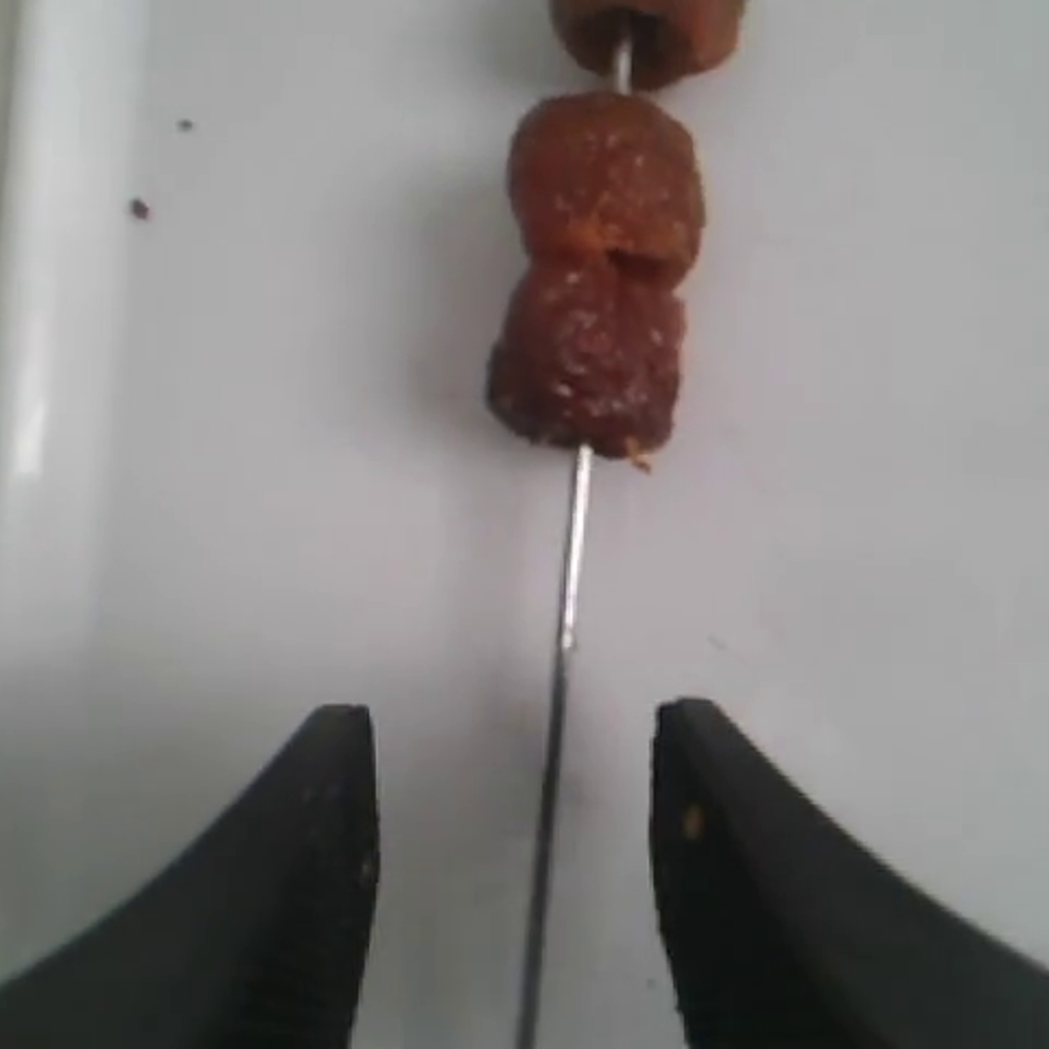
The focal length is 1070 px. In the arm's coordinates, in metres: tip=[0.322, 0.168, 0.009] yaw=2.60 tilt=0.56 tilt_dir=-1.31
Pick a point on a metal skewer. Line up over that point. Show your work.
Metal skewer: pixel (621, 77)
Going straight down, the gripper lands at: (588, 741)
Gap right in the image ~ 0.003 m
Gap up in the image ~ 0.087 m
Image right, in the arm's axes = (cos(yaw), sin(yaw)) = (cos(2.60), sin(2.60)) = (-0.857, 0.516)
Image up, in the arm's axes = (-sin(yaw), cos(yaw)) = (-0.516, -0.857)
Move = gap right * image right + gap up * image up = 0.003 * (-0.857, 0.516) + 0.087 * (-0.516, -0.857) = (-0.047, -0.073) m
New position = tip + move = (0.322, 0.168) + (-0.047, -0.073) = (0.275, 0.095) m
Distance to move = sqrt((-0.047)**2 + (-0.073)**2) = 0.087 m
Already lined up (within 0.02 m)? 0.087 >= 0.02, so no
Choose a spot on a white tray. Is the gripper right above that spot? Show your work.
White tray: pixel (912, 540)
Going straight down, the gripper lands at: (588, 741)
Gap right in the image ~ 0.040 m
Gap up in the image ~ 0.027 m
Image right, in the arm's axes = (cos(yaw), sin(yaw)) = (cos(2.60), sin(2.60)) = (-0.857, 0.516)
Image up, in the arm's axes = (-sin(yaw), cos(yaw)) = (-0.516, -0.857)
Move = gap right * image right + gap up * image up = 0.040 * (-0.857, 0.516) + 0.027 * (-0.516, -0.857) = (-0.048, -0.002) m
New position = tip + move = (0.322, 0.168) + (-0.048, -0.002) = (0.274, 0.166) m
Distance to move = sqrt((-0.048)**2 + (-0.002)**2) = 0.048 m
Lined up (within 0.02 m)? 0.048 >= 0.02, so no
